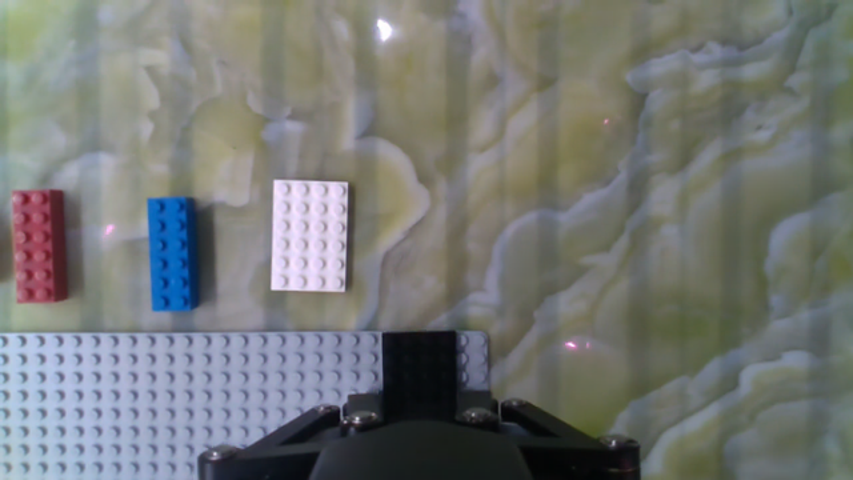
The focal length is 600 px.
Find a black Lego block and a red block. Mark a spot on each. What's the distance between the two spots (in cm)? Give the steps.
Black Lego block: pixel (420, 359), depth ≈ 24.9 cm
Red block: pixel (39, 246), depth ≈ 25.2 cm
Difference across the image ≈ 16.6 cm
Depth difference = 25.2 − 24.9 = 0.3 cm
Distance = √(difference across the image² + depth difference²) = √(16.6² + 0.3²) = 16.6 cm
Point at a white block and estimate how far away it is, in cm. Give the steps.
Position in the image: (311, 234)
Opposite edges: (310, 290), (312, 180)
Size in pixels = √((312 − 310)² + (290 − 180)²) = 110 px
Real size ≈ 4.8 cm
Distance = focal length × real size ÷ size in pixels = 600 × 4.8 ÷ 110 = 26.2 cm
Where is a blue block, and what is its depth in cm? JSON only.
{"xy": [175, 251], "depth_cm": 25.2}
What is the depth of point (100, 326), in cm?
26.3
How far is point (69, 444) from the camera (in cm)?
26.2
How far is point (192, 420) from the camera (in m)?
0.26
